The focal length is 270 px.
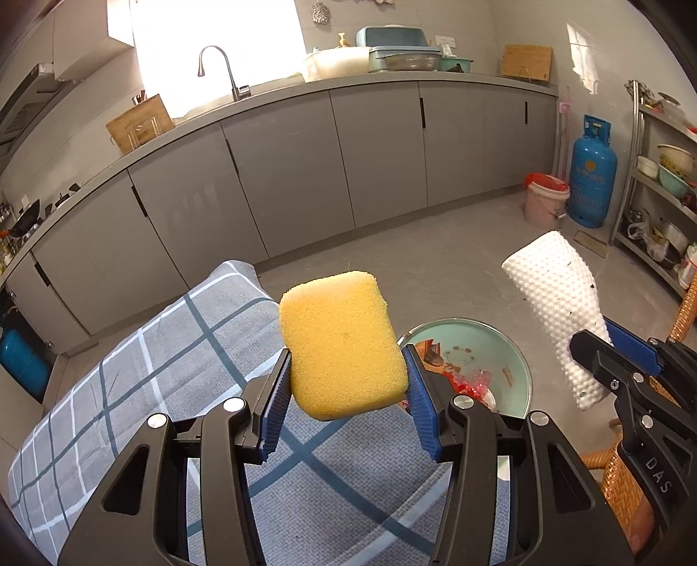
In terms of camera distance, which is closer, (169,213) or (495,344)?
(495,344)

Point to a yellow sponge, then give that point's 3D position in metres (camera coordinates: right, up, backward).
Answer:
[342,344], at (-0.001, -0.025, -0.112)

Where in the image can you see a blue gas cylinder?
(593, 174)

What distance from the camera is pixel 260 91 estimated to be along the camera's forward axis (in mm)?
1126

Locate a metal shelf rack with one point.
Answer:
(662, 192)

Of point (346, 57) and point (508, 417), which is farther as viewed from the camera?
point (346, 57)

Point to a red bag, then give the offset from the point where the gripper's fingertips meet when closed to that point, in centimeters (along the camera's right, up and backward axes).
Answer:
(538, 180), offset (101.3, 58.8, -93.5)

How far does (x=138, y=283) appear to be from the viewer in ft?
3.27

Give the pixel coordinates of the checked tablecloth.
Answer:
[183,348]

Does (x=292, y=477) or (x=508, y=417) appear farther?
(x=292, y=477)

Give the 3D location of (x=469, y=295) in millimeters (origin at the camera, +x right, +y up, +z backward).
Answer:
(463, -36, -932)

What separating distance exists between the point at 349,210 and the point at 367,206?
0.09 metres

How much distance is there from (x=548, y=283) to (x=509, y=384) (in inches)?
12.35

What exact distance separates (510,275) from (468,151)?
1343 mm

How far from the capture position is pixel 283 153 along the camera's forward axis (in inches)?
36.49

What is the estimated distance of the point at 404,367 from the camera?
0.346 ft

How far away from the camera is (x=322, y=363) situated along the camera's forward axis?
10.7 centimetres

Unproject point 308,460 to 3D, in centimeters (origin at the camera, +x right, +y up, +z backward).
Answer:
(-3.1, -14.8, -19.1)

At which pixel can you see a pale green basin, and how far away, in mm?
(519,362), 324 mm

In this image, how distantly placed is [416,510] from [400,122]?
3.995 feet

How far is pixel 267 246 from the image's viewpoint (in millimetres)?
1151

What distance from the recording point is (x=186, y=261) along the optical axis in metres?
1.04

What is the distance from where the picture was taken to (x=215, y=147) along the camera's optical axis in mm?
816
